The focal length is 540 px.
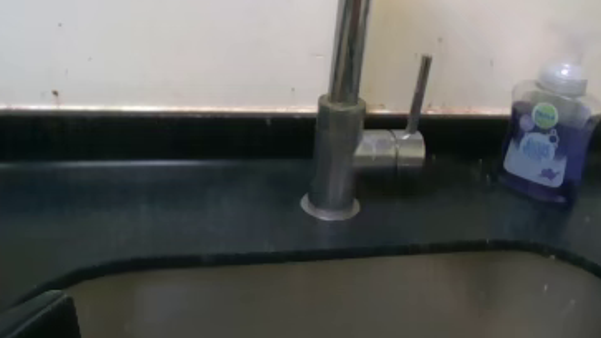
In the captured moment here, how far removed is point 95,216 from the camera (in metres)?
0.419

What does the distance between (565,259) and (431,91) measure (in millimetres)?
204

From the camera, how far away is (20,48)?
1.465ft

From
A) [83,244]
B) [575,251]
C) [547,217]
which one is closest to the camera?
[83,244]

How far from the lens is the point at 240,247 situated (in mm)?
395

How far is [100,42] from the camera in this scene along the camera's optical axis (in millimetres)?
454

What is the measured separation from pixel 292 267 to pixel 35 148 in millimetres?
246

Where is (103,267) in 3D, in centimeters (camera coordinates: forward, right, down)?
(37.2, -12.9, 6.5)

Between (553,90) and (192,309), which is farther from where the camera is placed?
(553,90)

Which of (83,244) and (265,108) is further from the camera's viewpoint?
(265,108)

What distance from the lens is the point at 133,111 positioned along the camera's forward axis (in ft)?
1.562

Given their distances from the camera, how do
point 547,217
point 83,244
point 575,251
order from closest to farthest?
point 83,244, point 575,251, point 547,217

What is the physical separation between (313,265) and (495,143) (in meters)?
0.269

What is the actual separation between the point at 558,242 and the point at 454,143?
15.3cm

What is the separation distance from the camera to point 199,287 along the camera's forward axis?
0.386 m

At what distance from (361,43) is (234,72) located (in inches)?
5.62

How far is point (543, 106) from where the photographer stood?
475 mm

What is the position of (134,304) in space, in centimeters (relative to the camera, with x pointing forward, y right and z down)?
(37.9, -11.1, 9.1)

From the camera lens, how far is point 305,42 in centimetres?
48.2

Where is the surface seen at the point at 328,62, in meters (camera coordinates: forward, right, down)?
(0.495, 0.027, -0.098)

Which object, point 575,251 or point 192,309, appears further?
point 575,251

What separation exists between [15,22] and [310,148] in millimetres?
263

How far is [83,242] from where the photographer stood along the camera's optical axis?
0.391 meters
